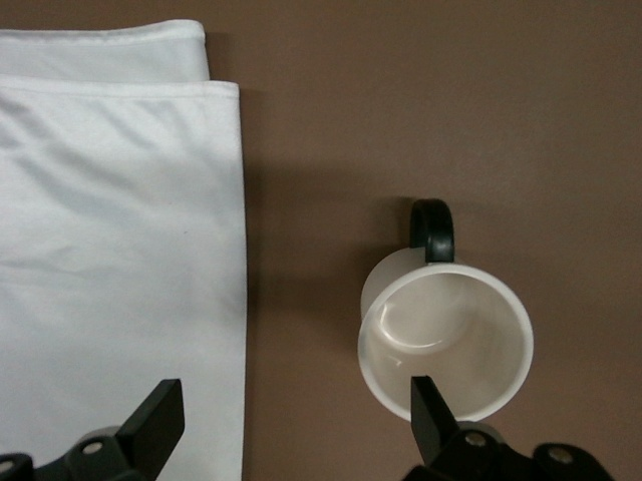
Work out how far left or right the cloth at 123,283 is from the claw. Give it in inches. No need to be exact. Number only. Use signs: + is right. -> -6
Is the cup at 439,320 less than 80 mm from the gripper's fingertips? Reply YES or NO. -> NO
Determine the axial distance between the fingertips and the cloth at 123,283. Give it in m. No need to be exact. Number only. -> 0.14
